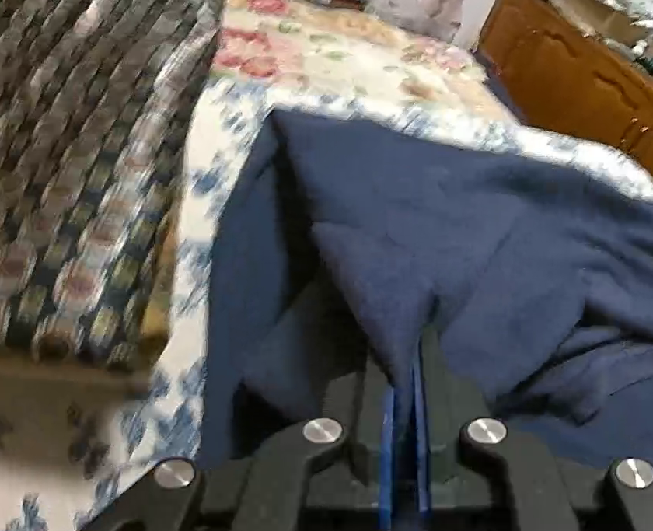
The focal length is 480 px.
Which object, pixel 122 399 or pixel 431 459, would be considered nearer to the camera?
pixel 431 459

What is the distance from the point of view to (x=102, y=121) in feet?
0.586

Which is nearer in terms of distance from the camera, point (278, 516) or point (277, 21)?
point (278, 516)

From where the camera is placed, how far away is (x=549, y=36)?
1.665 m

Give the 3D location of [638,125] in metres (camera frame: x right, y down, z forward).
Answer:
(1.024, -0.449, 1.289)

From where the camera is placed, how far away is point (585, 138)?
4.998 ft

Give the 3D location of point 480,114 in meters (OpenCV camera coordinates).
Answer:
(0.397, -0.391, 1.156)

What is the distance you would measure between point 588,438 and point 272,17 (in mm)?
1280

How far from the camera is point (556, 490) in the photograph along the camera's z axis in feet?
0.199

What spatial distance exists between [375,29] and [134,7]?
48.22 inches

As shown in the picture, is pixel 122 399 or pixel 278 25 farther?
pixel 278 25

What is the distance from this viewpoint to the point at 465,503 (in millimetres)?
66

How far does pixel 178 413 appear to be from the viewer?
0.181m

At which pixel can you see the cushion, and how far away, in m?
(13, 164), 0.160 m

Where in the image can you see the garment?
(487, 234)

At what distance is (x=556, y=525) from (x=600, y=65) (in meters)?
1.832

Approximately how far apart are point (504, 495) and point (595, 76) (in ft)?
5.999

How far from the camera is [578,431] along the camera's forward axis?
0.166 m

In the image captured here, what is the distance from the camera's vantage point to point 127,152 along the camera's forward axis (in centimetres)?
17.1
